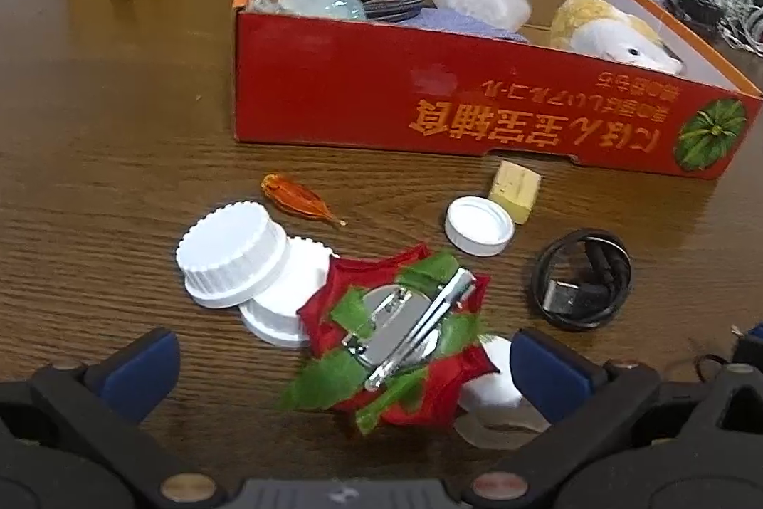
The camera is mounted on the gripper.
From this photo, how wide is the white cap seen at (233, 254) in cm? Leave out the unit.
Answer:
3.9
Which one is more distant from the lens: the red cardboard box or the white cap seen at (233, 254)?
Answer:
red cardboard box
